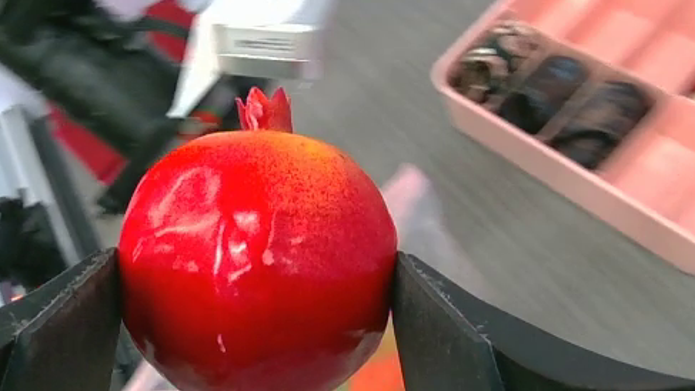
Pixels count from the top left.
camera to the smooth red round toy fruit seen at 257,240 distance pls About 11.6 centimeters.
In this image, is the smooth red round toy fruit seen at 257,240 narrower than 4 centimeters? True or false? False.
